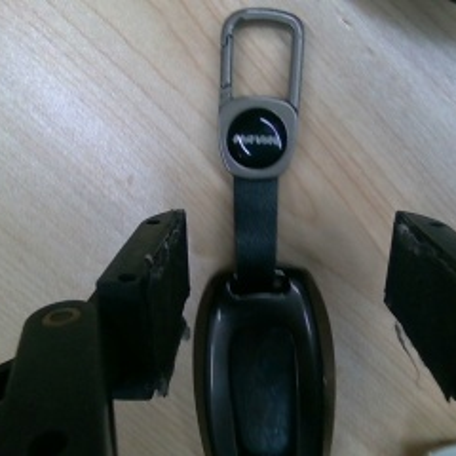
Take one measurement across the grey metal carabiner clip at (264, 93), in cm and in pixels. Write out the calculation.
True span ≈ 2.1 cm
Edges: (221, 92), (299, 94)
Span in the image = √((299 − 221)² + (94 − 92)²) = 78 px
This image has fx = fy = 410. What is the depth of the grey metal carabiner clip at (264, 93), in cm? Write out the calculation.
Depth = focal length × true span ÷ span in the image = 410 × 2.1 ÷ 78 = 11.0 cm
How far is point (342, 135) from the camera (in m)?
0.116
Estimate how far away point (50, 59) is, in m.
0.112
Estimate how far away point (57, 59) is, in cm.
11.2
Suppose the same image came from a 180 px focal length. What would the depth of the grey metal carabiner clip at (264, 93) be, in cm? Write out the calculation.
Depth = focal length × true span ÷ span in the image = 180 × 2.1 ÷ 78 = 4.8 cm
